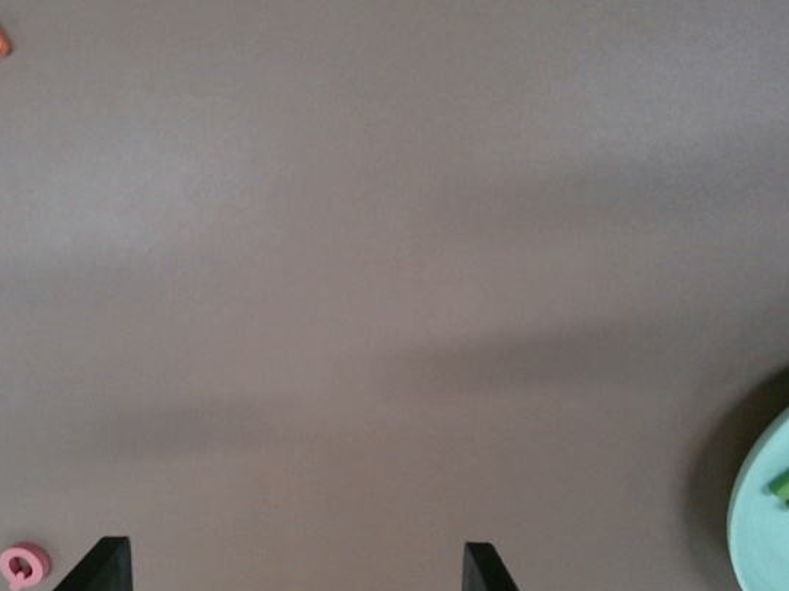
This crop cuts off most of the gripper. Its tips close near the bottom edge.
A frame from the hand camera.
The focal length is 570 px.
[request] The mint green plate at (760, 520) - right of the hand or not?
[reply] Yep.
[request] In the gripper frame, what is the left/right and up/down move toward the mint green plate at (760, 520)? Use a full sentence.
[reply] To line the gripper up with the mint green plate at (760, 520) in its own frame, it should move 26.2 centimeters to the right and 4.9 centimeters down.
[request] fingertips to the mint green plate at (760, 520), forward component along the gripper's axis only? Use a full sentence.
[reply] Moving straight along its axis, the tool tip reaches the level of the mint green plate at (760, 520) after 16.2 centimeters.
